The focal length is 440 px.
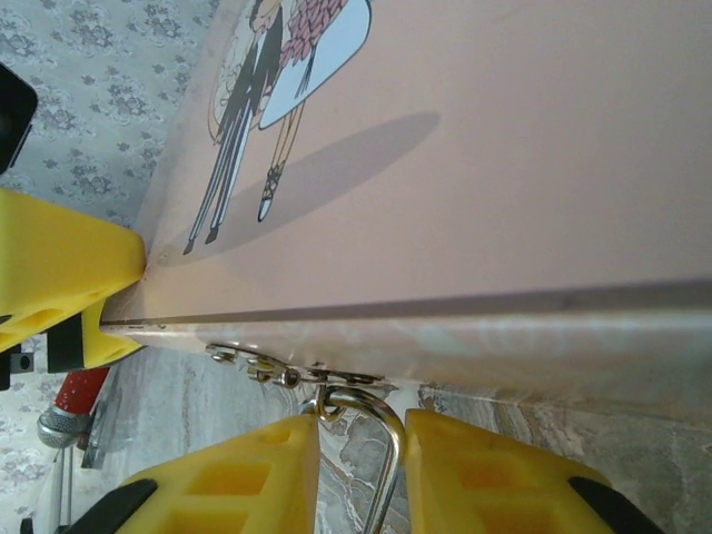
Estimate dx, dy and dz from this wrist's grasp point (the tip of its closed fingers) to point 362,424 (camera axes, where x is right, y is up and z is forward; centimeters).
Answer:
(0.1, -2.2, 6.5)

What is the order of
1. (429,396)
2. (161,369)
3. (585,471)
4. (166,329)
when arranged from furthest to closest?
(161,369) → (429,396) → (166,329) → (585,471)

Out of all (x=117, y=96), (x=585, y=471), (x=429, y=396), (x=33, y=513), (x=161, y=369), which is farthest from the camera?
(x=33, y=513)

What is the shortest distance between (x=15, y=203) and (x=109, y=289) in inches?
1.26

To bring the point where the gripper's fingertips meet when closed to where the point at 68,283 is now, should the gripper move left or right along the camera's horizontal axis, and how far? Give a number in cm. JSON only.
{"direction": "left", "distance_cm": 7.9}

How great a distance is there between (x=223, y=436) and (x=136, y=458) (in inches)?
6.11

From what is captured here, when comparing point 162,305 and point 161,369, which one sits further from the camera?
point 161,369

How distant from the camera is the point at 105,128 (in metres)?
0.566

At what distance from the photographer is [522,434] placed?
4.39 inches

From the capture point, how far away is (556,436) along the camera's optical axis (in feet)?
0.344

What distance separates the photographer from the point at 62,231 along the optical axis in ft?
0.386

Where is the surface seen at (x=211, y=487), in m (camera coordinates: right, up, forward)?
(-0.024, -0.036, 0.071)

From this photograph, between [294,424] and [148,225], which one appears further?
[148,225]

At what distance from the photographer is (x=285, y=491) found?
61mm

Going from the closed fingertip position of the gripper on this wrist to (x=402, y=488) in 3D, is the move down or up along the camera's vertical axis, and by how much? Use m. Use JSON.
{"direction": "down", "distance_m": 0.034}

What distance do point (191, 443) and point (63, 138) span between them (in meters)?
0.471

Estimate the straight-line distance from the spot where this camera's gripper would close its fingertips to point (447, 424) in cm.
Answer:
2.0

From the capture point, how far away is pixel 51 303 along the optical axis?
0.114 m

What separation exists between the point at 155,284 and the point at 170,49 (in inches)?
23.43

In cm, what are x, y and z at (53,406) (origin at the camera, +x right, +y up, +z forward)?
(-33.6, -15.4, 47.5)

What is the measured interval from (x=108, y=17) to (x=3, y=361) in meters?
0.535

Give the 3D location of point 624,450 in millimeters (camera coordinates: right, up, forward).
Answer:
(58, -40, 93)

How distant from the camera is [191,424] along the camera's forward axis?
27.9 centimetres

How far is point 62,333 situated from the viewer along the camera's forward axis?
186 mm

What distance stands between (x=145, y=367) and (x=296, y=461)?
395 millimetres

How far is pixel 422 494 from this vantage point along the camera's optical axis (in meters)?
0.070

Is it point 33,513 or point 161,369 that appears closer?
point 161,369
